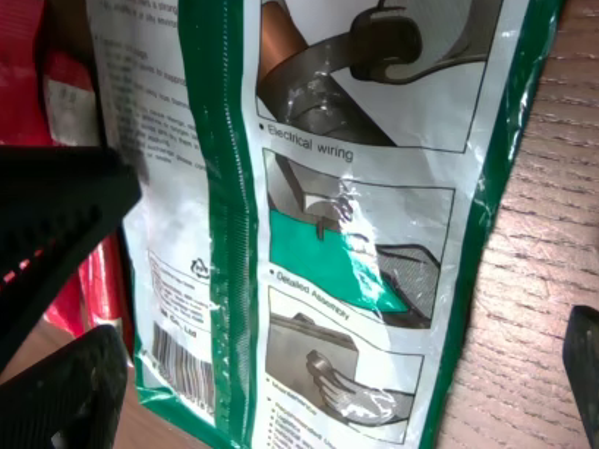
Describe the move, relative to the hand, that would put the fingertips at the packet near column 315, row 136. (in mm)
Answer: 4 to the left, 32 up, 43 forward
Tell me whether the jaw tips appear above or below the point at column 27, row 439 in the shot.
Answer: above
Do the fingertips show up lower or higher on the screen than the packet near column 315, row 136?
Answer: lower
